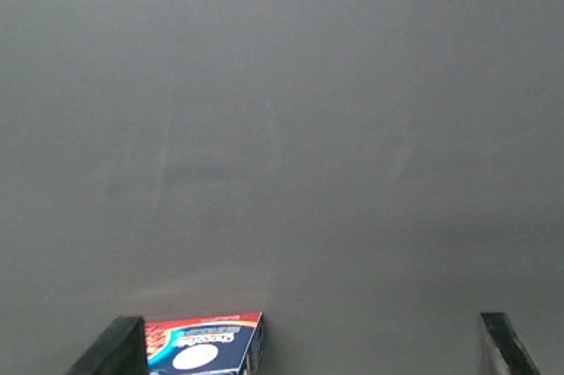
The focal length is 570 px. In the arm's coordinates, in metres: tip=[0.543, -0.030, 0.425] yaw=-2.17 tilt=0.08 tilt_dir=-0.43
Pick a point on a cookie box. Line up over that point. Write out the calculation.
Cookie box: pixel (202, 366)
Going straight down, the gripper lands at: (341, 150)
Offset right in the image ~ -0.123 m
Offset up in the image ~ -0.181 m
Image right, in the arm's axes = (cos(yaw), sin(yaw)) = (cos(-2.17), sin(-2.17)) = (-0.564, -0.826)
Image up, in the arm's axes = (-sin(yaw), cos(yaw)) = (0.826, -0.564)
Move = offset right * image right + offset up * image up = -0.123 * (-0.564, -0.826) + (-0.181) * (0.826, -0.564) = (-0.080, 0.204) m
Target = tip + move = (0.543, -0.030) + (-0.080, 0.204) = (0.463, 0.174) m
Length of the move = sqrt((-0.080)**2 + 0.204**2) = 0.219 m
Already lined up (within 0.02 m)? 0.219 >= 0.02, so no
